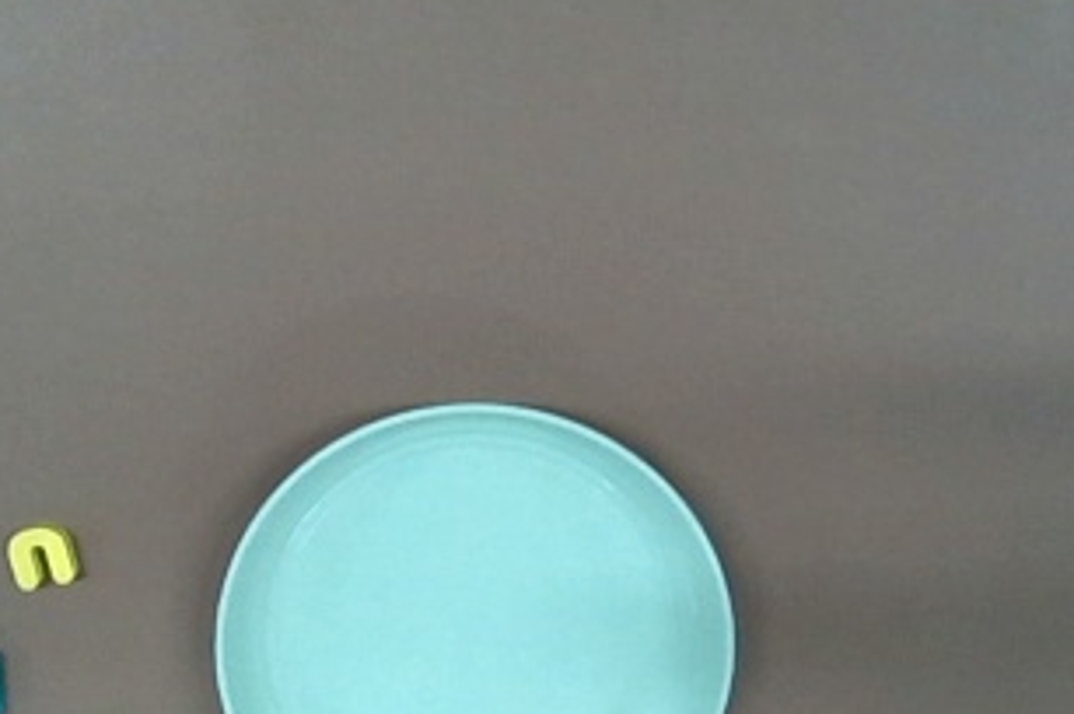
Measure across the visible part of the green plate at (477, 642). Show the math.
True size ~ 19.8 cm
Edge pixels: (215, 645), (732, 645)
Apparent size = 732 - 215 = 517 px
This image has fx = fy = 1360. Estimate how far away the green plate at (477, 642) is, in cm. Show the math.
Distance from the camera = focal length * true size / apparent size = 1360 * 19.8 / 517 = 52.1 cm
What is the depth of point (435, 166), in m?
0.50
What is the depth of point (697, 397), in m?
0.52
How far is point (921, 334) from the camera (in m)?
0.51
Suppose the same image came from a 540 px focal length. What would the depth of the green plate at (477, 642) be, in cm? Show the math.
Distance from the camera = focal length * true size / apparent size = 540 * 19.8 / 517 = 20.7 cm
